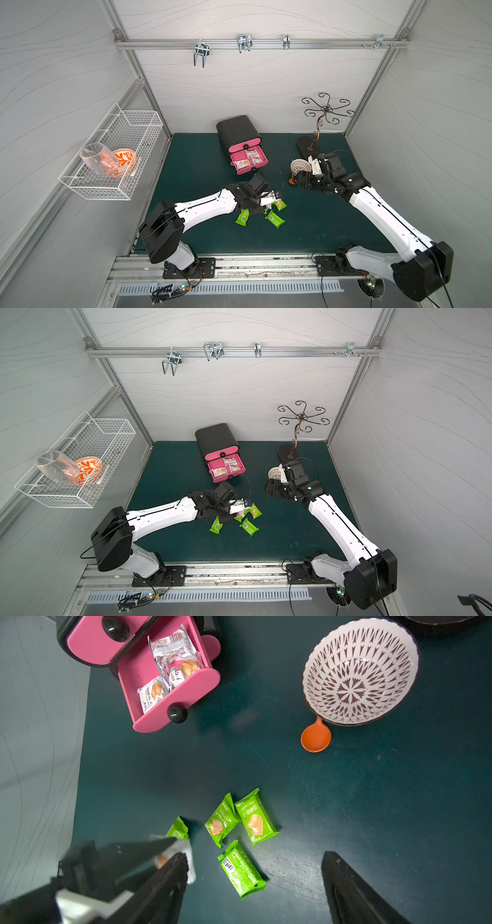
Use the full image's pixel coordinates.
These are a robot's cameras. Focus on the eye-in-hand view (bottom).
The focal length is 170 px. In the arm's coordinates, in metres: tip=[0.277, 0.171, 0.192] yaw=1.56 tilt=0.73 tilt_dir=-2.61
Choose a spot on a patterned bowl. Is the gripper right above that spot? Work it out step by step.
Patterned bowl: at (359, 669)
Going straight down, the gripper lands at: (303, 820)
Error right in the picture: about 0.084 m
Error up in the picture: about 0.189 m
Picture right, in the arm's axes = (cos(yaw), sin(yaw)) = (cos(1.56), sin(1.56)) = (0.011, 1.000)
Picture up, in the arm's axes = (-sin(yaw), cos(yaw)) = (-1.000, 0.011)
Move = error right * picture right + error up * picture up = 0.084 * (0.011, 1.000) + 0.189 * (-1.000, 0.011) = (-0.188, 0.086) m
Goal = tip + move = (0.277, 0.171) + (-0.188, 0.086) = (0.089, 0.257) m
Distance to move = sqrt((-0.188)^2 + 0.086^2) = 0.207 m
Lined up (within 0.02 m)? 0.207 >= 0.02, so no
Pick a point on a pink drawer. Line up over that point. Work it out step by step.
Pink drawer: at (183, 693)
Going straight down, the gripper lands at: (303, 820)
Error right in the picture: about -0.156 m
Error up in the picture: about 0.176 m
Picture right, in the arm's axes = (cos(yaw), sin(yaw)) = (cos(1.56), sin(1.56)) = (0.011, 1.000)
Picture up, in the arm's axes = (-sin(yaw), cos(yaw)) = (-1.000, 0.011)
Move = error right * picture right + error up * picture up = -0.156 * (0.011, 1.000) + 0.176 * (-1.000, 0.011) = (-0.178, -0.154) m
Goal = tip + move = (0.277, 0.171) + (-0.178, -0.154) = (0.099, 0.017) m
Distance to move = sqrt((-0.178)^2 + (-0.154)^2) = 0.235 m
Lined up already (within 0.02 m)? 0.235 >= 0.02, so no
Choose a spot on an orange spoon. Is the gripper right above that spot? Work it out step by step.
Orange spoon: at (315, 739)
Going straight down, the gripper lands at: (303, 820)
Error right in the picture: about 0.024 m
Error up in the picture: about 0.113 m
Picture right, in the arm's axes = (cos(yaw), sin(yaw)) = (cos(1.56), sin(1.56)) = (0.011, 1.000)
Picture up, in the arm's axes = (-sin(yaw), cos(yaw)) = (-1.000, 0.011)
Move = error right * picture right + error up * picture up = 0.024 * (0.011, 1.000) + 0.113 * (-1.000, 0.011) = (-0.113, 0.025) m
Goal = tip + move = (0.277, 0.171) + (-0.113, 0.025) = (0.164, 0.196) m
Distance to move = sqrt((-0.113)^2 + 0.025^2) = 0.116 m
Lined up (within 0.02 m)? 0.116 >= 0.02, so no
